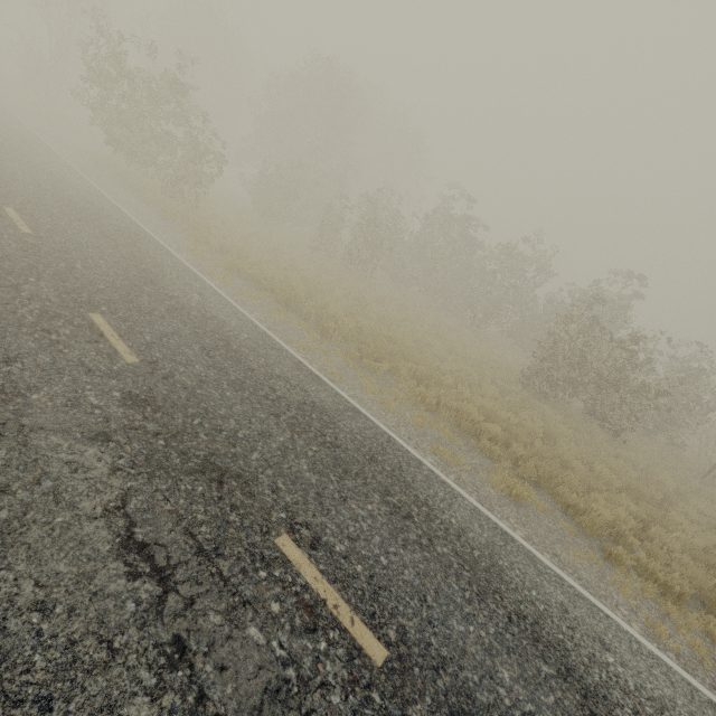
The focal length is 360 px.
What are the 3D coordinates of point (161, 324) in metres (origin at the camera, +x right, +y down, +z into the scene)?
(-3.68, -0.62, 6.72)

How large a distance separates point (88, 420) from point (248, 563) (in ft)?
8.23

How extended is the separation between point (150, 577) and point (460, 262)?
25.2 m

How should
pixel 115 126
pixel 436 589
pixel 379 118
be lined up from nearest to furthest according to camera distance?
pixel 436 589 → pixel 115 126 → pixel 379 118

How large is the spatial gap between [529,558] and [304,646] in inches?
163

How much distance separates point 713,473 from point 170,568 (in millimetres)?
23737

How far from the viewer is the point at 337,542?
13.8ft

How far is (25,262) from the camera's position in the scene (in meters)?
6.50

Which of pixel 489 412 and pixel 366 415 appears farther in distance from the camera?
pixel 489 412

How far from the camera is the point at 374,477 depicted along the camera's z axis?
5613 mm

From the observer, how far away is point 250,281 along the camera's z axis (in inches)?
489

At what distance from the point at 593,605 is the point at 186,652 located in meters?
5.72

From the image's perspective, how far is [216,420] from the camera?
5.10m

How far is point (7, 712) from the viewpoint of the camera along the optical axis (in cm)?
214

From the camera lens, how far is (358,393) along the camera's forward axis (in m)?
8.53

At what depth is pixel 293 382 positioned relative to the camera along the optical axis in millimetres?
7160

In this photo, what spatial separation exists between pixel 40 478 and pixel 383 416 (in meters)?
5.88

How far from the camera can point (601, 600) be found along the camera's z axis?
5.77 m

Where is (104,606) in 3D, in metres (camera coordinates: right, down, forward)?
(-1.95, 1.91, 2.75)

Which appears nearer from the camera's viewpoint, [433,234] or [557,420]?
[557,420]

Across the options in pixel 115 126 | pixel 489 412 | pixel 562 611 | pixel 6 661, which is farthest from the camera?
pixel 115 126

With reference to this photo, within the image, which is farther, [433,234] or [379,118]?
[379,118]

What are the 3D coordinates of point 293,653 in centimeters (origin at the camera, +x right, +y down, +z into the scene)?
(-54, 249, 301)
